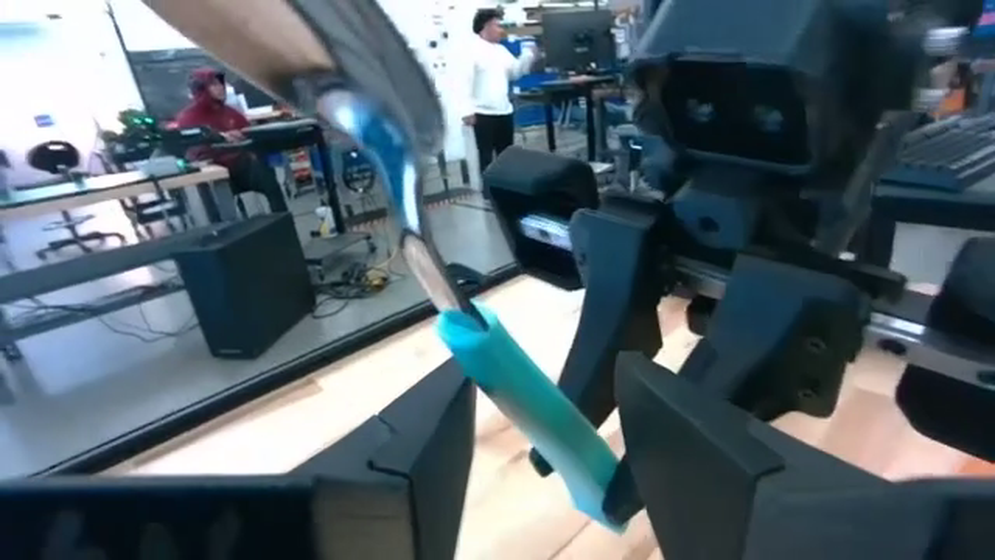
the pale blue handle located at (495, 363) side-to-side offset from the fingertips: 11 mm left
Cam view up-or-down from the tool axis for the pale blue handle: Up
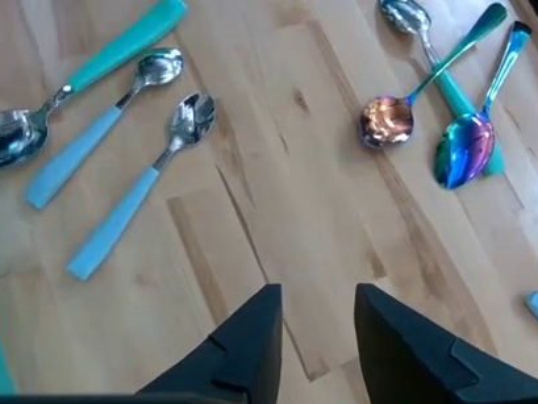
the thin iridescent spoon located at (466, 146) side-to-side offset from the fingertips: 134 mm right
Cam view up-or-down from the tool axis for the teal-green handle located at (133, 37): Up
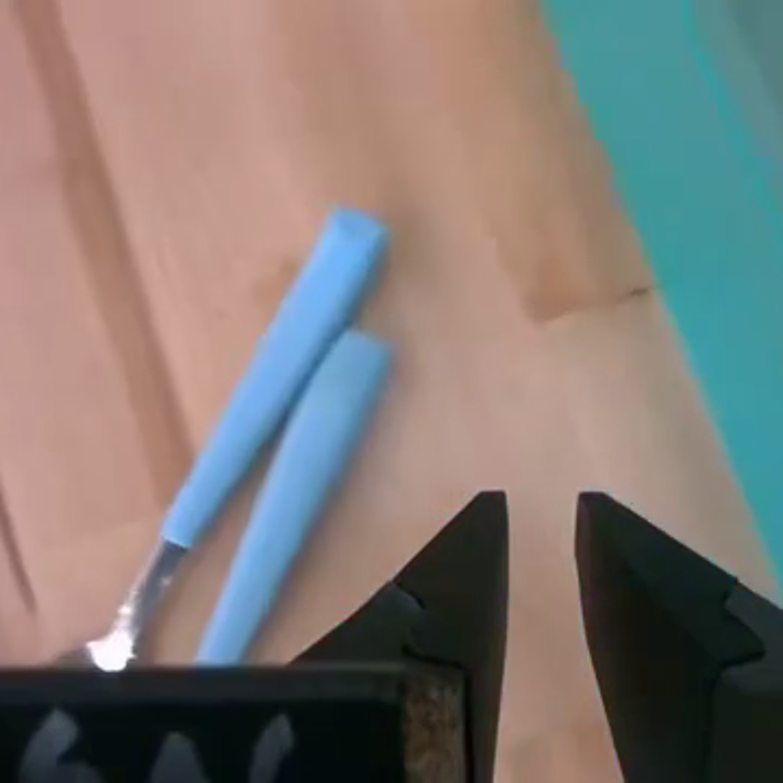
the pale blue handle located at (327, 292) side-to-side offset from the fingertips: 46 mm left
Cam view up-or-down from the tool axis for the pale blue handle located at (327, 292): Up
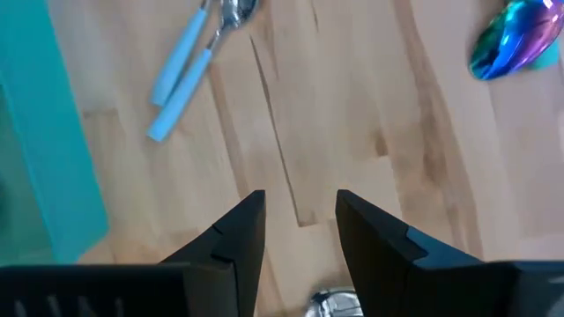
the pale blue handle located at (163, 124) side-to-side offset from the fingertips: 110 mm left
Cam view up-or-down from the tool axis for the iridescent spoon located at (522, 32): Up
